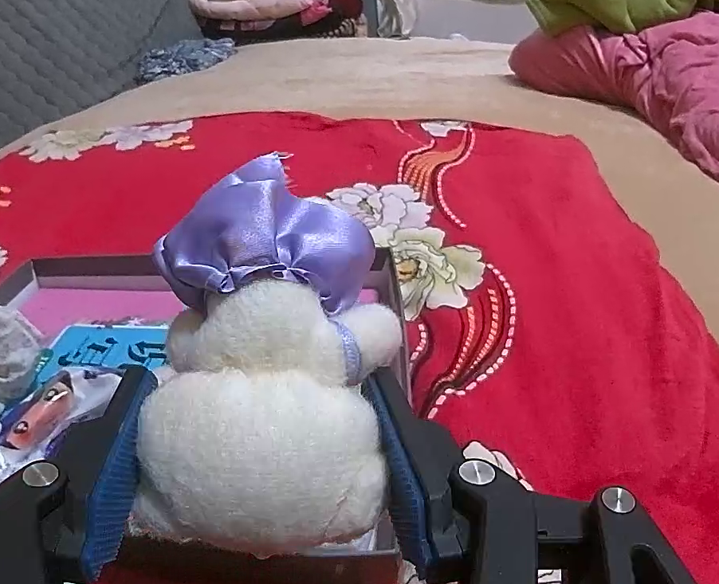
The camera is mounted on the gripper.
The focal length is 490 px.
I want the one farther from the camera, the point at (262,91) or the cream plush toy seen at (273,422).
point at (262,91)
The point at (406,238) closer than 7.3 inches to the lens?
no
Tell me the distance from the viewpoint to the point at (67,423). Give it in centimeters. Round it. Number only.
21
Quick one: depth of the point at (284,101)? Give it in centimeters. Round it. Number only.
84
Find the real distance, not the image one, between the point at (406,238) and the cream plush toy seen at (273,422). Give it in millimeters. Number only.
331
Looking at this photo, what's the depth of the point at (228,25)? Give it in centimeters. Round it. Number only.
166
